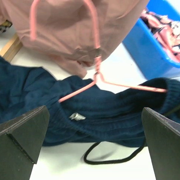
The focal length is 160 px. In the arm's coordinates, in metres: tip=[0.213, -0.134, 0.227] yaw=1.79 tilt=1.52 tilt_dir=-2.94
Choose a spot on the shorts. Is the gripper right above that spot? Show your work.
Shorts: pixel (103, 129)
Going straight down, the gripper lands at: (55, 162)
Gap right in the image ≈ 0.045 m
Gap up in the image ≈ 0.022 m
Image right, in the arm's axes = (cos(yaw), sin(yaw)) = (cos(1.79), sin(1.79)) = (-0.217, 0.976)
Image up, in the arm's axes = (-sin(yaw), cos(yaw)) = (-0.976, -0.217)
Move = gap right × image right + gap up × image up = 0.045 × (-0.217, 0.976) + 0.022 × (-0.976, -0.217) = (-0.031, 0.039) m
Goal = tip + move = (0.213, -0.134) + (-0.031, 0.039) = (0.182, -0.095) m
Length of the move = √((-0.031)² + 0.039²) = 0.050 m
Lined up (within 0.02 m)? 0.050 ≥ 0.02, so no
